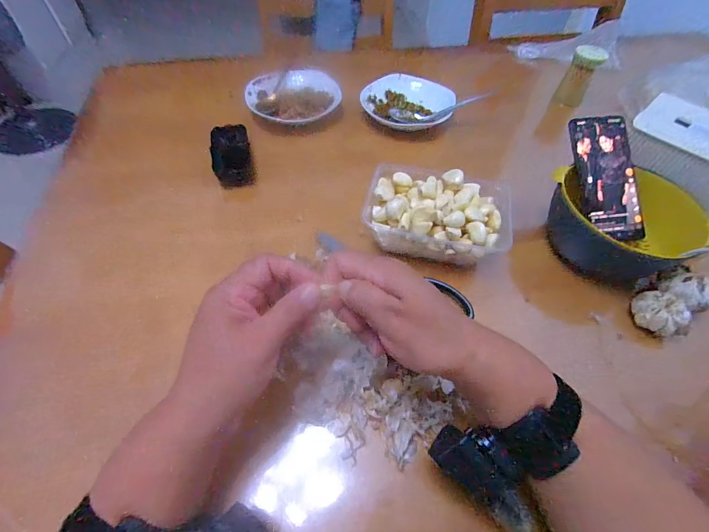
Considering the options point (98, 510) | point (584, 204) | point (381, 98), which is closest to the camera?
point (98, 510)

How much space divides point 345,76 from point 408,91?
2.151 feet

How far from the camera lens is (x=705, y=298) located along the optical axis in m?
0.360

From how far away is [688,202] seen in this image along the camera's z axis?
0.395 metres

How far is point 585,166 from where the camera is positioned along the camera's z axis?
1.349ft

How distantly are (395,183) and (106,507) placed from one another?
0.378 m

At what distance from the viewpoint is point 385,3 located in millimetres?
1037

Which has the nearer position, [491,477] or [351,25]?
[491,477]

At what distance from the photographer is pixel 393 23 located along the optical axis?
1057mm

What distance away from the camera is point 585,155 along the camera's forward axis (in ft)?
1.347

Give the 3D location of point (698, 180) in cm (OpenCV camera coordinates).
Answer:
(42.4, -10.5, 42.8)

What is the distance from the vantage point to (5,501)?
0.315m

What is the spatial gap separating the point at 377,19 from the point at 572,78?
70.3cm

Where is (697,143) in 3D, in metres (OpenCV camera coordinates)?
(0.442, -0.158, 0.447)

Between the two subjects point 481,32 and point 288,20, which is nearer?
point 481,32

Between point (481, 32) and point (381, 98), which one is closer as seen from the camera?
point (381, 98)

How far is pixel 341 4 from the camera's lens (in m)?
1.052

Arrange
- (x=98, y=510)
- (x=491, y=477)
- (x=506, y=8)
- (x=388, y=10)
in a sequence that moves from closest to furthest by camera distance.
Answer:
(x=98, y=510)
(x=491, y=477)
(x=506, y=8)
(x=388, y=10)

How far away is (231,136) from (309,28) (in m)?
0.827

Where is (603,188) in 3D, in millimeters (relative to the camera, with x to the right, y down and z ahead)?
(295, -92, 411)

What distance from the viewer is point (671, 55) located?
0.668 metres

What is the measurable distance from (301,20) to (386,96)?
70.4cm

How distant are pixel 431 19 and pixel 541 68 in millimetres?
406
